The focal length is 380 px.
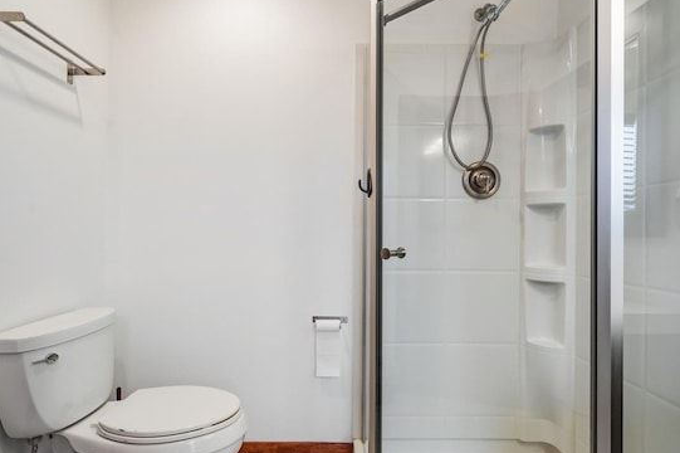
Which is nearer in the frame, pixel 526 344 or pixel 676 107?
pixel 676 107

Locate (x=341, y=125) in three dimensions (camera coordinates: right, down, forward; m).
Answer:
(0.00, -0.46, 1.75)

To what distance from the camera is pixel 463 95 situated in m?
1.52

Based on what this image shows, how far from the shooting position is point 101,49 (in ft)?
5.56

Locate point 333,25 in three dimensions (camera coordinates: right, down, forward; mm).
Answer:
(-29, -908, 1754)

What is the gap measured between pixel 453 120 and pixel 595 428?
3.62 feet

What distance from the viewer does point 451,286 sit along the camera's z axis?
1554 mm

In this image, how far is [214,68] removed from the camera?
68.9 inches

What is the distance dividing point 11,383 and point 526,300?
1.72m

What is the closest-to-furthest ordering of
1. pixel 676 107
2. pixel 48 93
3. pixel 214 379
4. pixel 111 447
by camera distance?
1. pixel 676 107
2. pixel 111 447
3. pixel 48 93
4. pixel 214 379

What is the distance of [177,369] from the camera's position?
5.70ft

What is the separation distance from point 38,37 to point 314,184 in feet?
3.71

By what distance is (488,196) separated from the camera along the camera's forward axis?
1.51 m

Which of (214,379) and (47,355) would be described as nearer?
(47,355)

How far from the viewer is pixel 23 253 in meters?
1.28

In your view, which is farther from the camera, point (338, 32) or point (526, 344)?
point (338, 32)

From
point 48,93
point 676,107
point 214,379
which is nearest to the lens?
point 676,107

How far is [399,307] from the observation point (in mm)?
1493

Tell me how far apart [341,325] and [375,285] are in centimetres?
44

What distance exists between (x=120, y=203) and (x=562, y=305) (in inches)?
72.9

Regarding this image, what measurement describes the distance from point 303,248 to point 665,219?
4.14 feet

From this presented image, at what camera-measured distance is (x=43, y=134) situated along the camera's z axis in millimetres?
1372

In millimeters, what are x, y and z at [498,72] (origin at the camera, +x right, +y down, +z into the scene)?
(606, -590, 1483)
